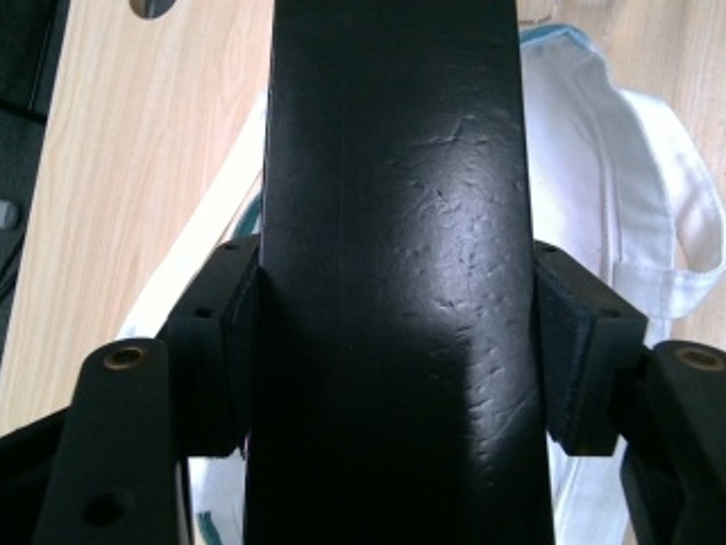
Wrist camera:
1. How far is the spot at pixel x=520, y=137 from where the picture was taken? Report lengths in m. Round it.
It's 0.10 m away.
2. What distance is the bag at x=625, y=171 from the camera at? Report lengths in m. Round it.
I'd estimate 0.23 m.
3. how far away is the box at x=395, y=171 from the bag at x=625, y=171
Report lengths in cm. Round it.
Roughly 18 cm in a straight line.
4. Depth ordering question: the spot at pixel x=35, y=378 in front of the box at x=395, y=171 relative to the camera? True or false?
False
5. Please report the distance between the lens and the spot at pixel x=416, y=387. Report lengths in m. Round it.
Its depth is about 0.09 m.
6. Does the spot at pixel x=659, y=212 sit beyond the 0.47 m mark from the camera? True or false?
False
